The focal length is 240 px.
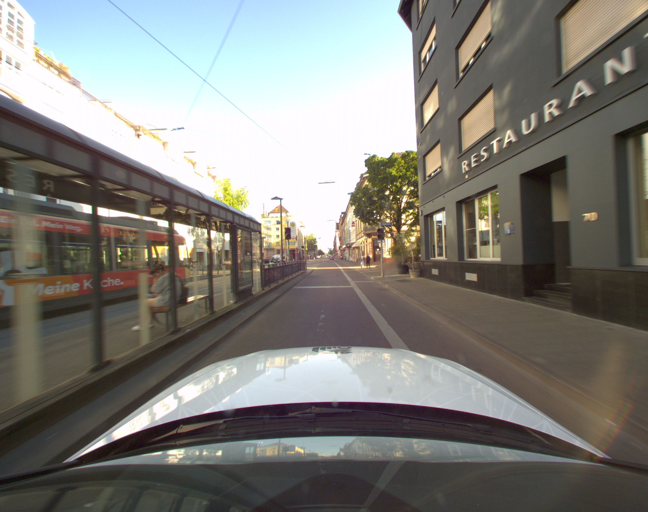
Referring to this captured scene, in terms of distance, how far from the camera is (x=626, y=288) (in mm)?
4221

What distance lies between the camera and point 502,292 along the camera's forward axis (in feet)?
23.7

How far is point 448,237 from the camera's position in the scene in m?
10.3

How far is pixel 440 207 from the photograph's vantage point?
11.2m

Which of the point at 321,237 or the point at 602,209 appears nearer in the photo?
the point at 602,209

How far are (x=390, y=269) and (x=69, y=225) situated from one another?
2038 centimetres

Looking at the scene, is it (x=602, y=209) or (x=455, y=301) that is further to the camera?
(x=455, y=301)

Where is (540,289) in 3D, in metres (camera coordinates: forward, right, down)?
(6.30, 5.51, 0.90)

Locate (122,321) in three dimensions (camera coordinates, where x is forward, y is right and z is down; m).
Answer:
(4.68, -3.98, 1.28)

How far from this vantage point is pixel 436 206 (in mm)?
11467

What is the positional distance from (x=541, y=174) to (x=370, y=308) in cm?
581

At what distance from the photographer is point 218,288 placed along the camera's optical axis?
9.66 metres

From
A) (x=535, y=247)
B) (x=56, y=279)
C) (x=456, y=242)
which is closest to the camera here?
(x=535, y=247)

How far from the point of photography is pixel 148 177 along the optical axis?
3.65 metres

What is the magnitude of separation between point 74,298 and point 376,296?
31.7 feet

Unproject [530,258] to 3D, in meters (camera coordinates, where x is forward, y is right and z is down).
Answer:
(6.48, 5.40, 0.10)

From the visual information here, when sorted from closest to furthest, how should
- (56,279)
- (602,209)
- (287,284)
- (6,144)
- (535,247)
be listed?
(6,144) < (602,209) < (535,247) < (56,279) < (287,284)

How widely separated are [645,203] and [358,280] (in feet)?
35.3

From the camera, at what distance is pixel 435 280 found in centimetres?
1116

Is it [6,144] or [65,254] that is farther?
[65,254]

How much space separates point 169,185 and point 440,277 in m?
10.9

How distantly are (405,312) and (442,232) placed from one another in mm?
6581

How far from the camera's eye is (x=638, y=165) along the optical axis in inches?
176
